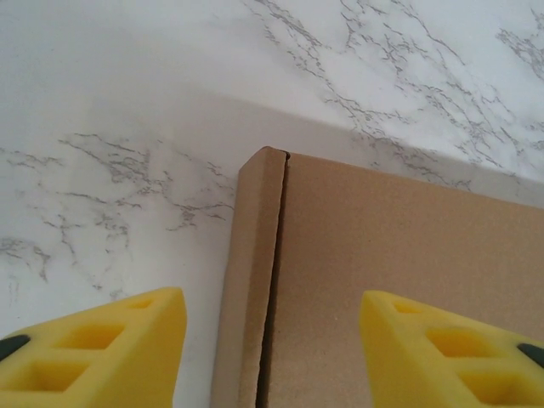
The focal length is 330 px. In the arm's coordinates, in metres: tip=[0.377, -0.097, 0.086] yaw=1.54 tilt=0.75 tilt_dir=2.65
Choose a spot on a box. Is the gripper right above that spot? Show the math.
Box: pixel (327, 231)
Spot straight below the gripper: (247, 294)
Gap right in the picture ≈ 0.031 m
Gap up in the picture ≈ 0.024 m
Picture right, in the arm's axes = (cos(yaw), sin(yaw)) = (cos(1.54), sin(1.54)) = (0.031, 1.000)
Picture up, in the arm's axes = (-sin(yaw), cos(yaw)) = (-1.000, 0.031)
Move = gap right · picture right + gap up · picture up = 0.031 · (0.031, 1.000) + 0.024 · (-1.000, 0.031) = (-0.023, 0.032) m
Goal = tip + move = (0.377, -0.097) + (-0.023, 0.032) = (0.354, -0.065) m
Distance to move = √((-0.023)² + 0.032²) = 0.039 m
Lined up (within 0.02 m)? 0.039 ≥ 0.02, so no
